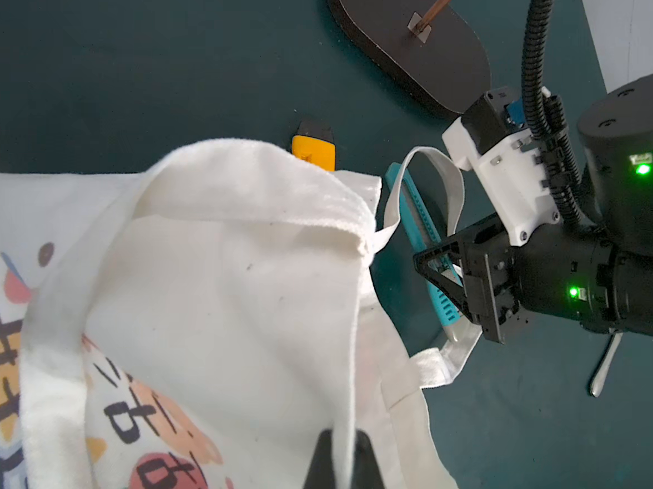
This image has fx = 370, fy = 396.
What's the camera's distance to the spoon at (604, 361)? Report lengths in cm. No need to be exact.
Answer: 46 cm.
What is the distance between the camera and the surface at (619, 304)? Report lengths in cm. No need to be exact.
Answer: It's roughly 19 cm from the lens.
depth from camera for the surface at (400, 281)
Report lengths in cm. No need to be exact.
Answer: About 35 cm.
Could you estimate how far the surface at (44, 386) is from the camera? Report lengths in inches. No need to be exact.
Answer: 7 in, roughly.
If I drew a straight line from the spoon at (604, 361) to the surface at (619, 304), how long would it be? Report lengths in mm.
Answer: Estimated: 347 mm.
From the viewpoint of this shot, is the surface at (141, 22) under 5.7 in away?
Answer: no
